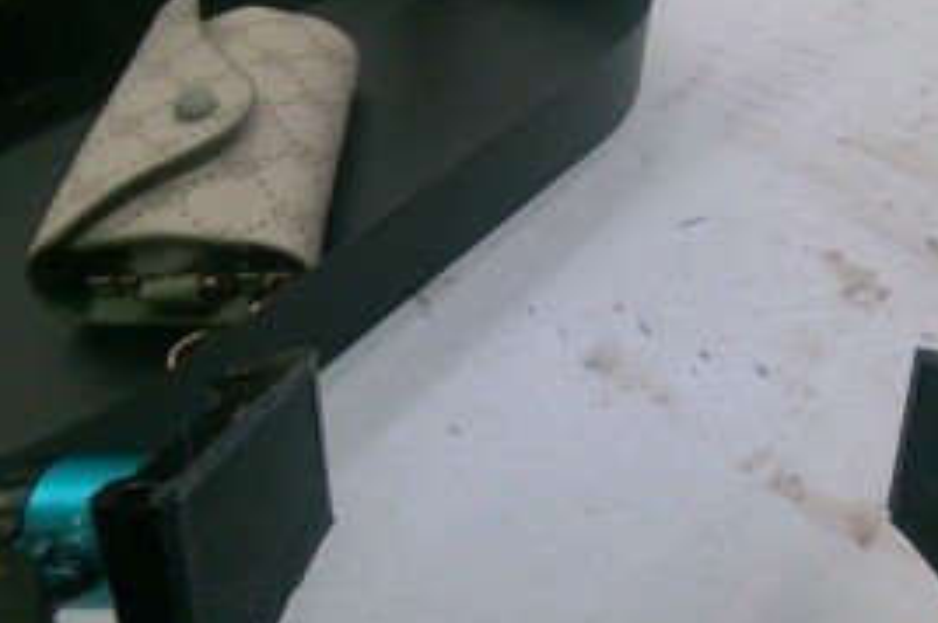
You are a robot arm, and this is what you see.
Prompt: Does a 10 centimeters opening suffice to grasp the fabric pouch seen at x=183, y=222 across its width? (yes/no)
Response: yes

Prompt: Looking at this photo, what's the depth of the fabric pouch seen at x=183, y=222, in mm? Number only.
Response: 169

